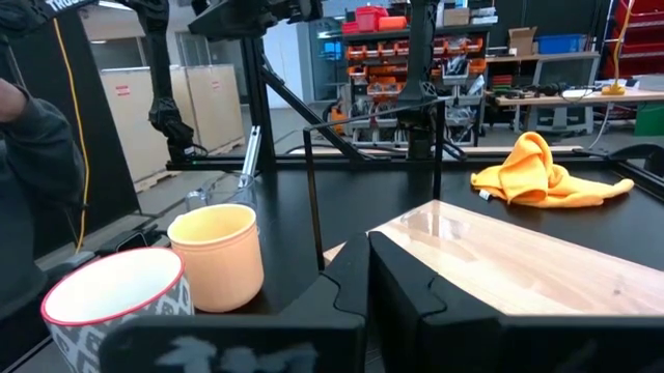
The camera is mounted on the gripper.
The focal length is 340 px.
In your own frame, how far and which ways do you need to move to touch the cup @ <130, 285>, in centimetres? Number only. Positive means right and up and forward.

-15.9, -9.7, 10.6

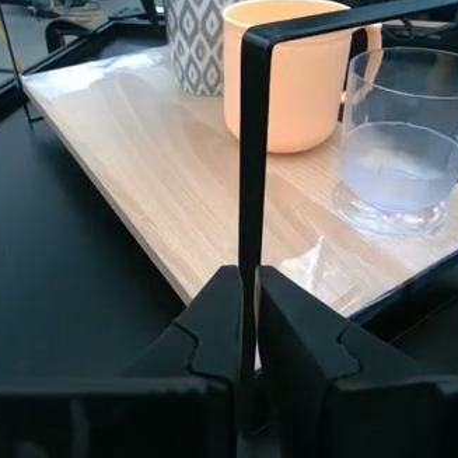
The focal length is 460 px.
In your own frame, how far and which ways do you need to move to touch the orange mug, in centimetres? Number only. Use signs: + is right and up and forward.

5.3, 4.8, 19.6

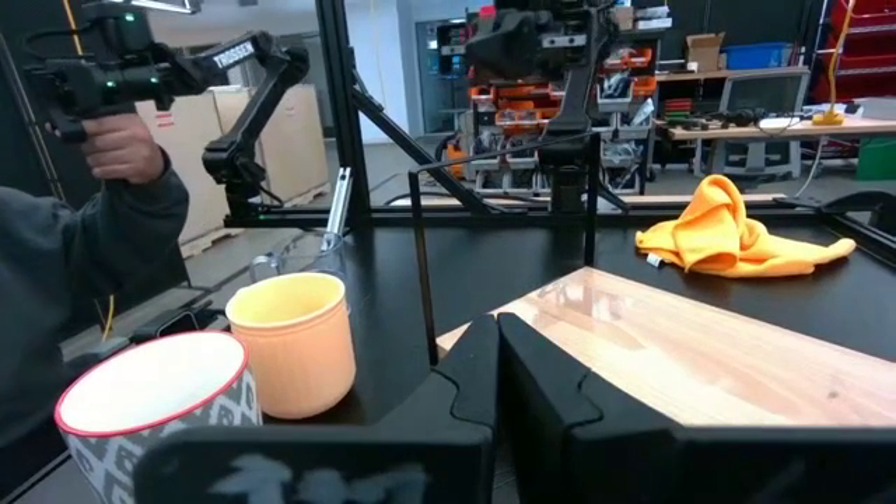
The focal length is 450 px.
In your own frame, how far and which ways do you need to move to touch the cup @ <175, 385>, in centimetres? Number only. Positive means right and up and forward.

-15.9, -9.6, 10.6

